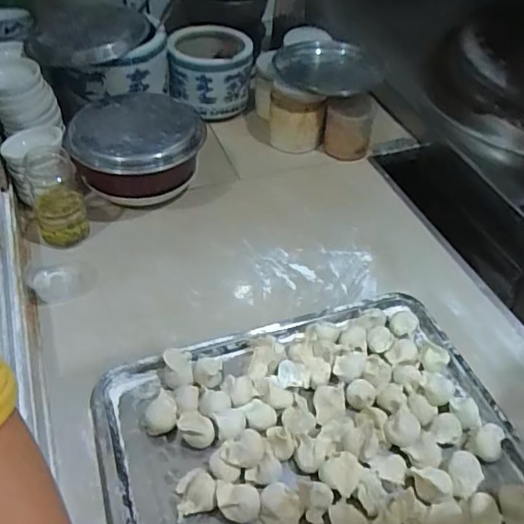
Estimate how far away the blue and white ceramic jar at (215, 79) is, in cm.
98.6
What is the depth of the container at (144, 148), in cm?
82.2
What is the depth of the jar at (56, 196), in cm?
75.2
